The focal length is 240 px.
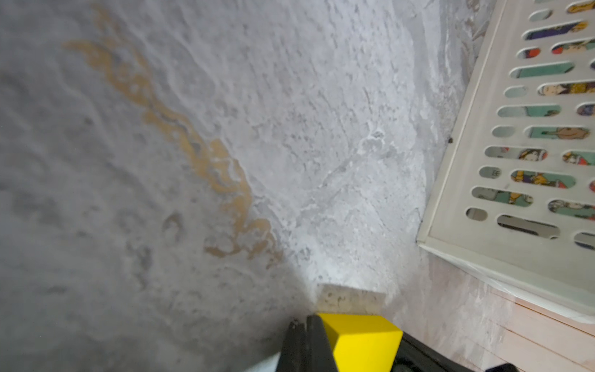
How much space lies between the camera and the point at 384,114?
0.109 metres

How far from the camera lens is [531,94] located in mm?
134

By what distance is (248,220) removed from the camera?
75 millimetres

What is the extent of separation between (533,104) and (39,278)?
21.1cm

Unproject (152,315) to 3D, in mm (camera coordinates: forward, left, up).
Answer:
(63, 37, -31)

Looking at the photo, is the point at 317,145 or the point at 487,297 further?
the point at 487,297

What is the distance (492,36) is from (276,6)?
170 millimetres

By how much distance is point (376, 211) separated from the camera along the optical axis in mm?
119

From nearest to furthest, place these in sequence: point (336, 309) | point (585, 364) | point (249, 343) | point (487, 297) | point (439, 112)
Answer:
point (249, 343) < point (336, 309) < point (439, 112) < point (487, 297) < point (585, 364)

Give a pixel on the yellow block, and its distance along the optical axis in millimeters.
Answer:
[362,354], 104 millimeters

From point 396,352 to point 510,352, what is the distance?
722 mm

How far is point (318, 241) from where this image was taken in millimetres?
97

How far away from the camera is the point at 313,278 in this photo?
9.8 centimetres

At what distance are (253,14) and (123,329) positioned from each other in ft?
0.268

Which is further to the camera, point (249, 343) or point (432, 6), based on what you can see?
point (432, 6)

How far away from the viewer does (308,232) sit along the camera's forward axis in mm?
92

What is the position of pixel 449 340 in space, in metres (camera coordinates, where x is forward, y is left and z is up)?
(0.249, -0.163, -0.154)

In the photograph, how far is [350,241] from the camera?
0.360 feet
